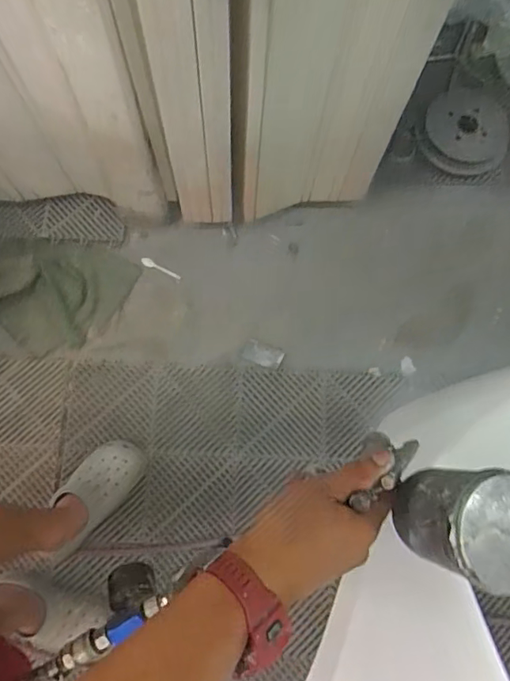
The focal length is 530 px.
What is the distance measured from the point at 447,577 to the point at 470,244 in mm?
906

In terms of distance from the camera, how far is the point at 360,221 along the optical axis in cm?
136.9

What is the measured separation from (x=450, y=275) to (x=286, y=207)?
1.445 ft

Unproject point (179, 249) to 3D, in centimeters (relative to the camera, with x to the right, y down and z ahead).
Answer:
(-18.9, -22.6, 132.0)

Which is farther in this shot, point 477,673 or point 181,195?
point 181,195

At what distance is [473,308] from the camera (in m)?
1.29

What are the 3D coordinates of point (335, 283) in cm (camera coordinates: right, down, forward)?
(20.5, -14.6, 135.1)

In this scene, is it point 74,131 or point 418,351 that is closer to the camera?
point 74,131

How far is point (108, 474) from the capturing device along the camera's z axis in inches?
45.20

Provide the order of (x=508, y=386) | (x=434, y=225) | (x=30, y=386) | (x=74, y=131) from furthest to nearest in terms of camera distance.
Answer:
1. (x=434, y=225)
2. (x=30, y=386)
3. (x=74, y=131)
4. (x=508, y=386)

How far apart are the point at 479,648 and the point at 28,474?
3.160 ft

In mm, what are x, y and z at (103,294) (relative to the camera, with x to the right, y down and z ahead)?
(-369, -111, 1293)

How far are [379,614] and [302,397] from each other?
0.60 metres

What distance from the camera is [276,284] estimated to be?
1.34 m

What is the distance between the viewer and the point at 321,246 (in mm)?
1359

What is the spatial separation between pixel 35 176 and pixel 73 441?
60.0 cm

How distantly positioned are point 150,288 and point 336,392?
0.52 meters

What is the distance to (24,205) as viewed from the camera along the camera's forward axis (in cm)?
131.1

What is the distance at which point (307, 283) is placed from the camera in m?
1.35

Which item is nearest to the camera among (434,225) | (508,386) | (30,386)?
(508,386)

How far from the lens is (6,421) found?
121.1 cm

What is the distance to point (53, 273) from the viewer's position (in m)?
1.32
